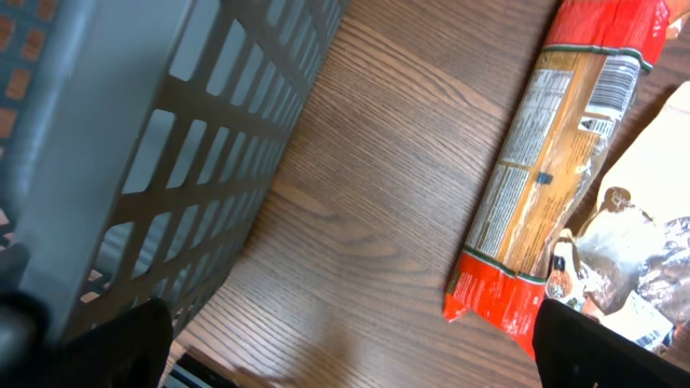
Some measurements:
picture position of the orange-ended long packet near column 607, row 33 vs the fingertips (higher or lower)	higher
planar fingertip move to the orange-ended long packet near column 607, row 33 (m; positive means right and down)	0.192, -0.067
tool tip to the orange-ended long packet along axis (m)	0.210
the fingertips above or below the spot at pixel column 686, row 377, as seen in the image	above
